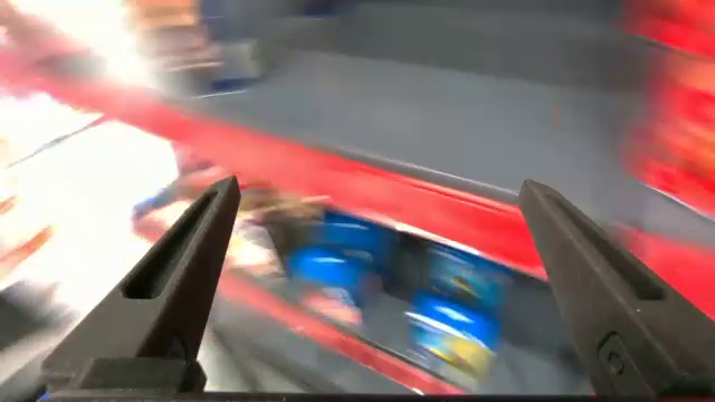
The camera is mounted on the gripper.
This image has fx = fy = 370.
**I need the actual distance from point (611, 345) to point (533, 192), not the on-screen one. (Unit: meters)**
Somewhere around 0.049 m.

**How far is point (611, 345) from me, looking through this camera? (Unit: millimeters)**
Close to 79 mm.

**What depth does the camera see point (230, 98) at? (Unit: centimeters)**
The depth is 36.3 cm.

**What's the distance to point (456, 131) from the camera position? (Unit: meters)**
I'd estimate 0.287 m.

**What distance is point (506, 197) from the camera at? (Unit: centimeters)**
Roughly 24.1 cm from the viewpoint.

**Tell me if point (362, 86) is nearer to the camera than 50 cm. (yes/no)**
yes

